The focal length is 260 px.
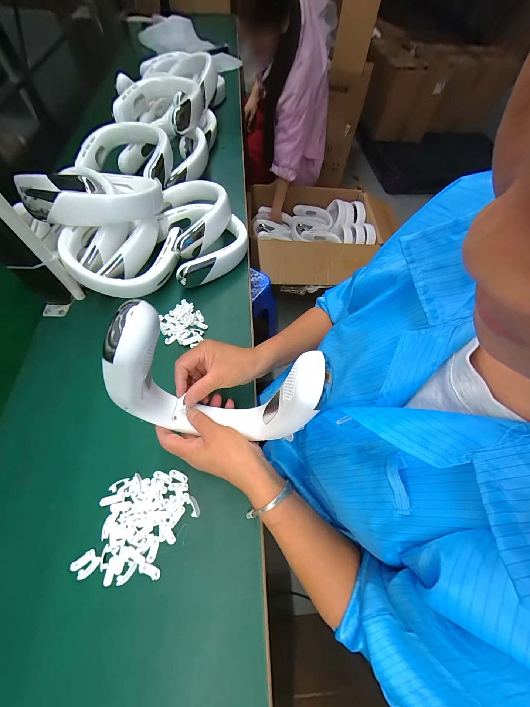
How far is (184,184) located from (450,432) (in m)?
0.690

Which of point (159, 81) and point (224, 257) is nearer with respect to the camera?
point (224, 257)

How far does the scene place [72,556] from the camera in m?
0.328

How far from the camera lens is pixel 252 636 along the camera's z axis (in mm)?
305

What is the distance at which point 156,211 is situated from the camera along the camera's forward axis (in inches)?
20.95

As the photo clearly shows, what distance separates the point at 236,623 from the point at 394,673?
0.577 feet

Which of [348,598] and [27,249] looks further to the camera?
[27,249]

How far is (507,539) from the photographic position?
0.413 feet

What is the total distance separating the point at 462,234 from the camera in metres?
0.182

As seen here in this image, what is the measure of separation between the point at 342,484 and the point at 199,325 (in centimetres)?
35.9

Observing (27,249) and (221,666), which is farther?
(27,249)

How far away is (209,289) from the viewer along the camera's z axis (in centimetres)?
54.5

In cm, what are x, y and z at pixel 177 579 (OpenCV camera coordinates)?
(-10.8, 27.9, 32.3)

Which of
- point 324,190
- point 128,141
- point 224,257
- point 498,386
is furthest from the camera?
point 324,190

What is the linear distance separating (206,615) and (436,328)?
40.4 centimetres

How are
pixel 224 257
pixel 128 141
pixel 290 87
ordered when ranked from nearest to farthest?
pixel 224 257 < pixel 128 141 < pixel 290 87

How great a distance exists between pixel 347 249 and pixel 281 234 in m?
0.404

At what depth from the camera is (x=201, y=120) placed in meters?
0.777

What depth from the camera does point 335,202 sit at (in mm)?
1481

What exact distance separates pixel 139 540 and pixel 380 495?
1.008 ft

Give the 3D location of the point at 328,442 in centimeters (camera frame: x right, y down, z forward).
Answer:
(7.2, 10.1, 29.5)

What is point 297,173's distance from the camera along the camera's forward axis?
1.324 meters

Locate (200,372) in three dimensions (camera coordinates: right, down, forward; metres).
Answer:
(-0.094, 0.027, 0.378)
